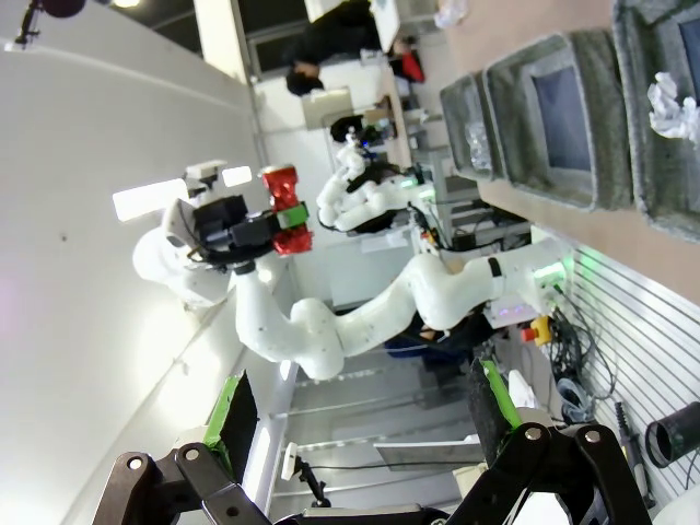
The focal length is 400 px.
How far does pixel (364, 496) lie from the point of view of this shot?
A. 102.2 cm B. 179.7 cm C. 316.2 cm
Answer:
C
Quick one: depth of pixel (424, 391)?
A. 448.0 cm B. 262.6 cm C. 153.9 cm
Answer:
A
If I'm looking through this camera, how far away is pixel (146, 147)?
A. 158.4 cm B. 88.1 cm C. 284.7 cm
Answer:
C
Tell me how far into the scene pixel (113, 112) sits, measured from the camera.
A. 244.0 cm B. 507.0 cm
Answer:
A
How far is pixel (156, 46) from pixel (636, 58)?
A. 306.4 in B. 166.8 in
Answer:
B
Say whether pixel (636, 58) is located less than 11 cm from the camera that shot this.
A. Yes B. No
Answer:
B
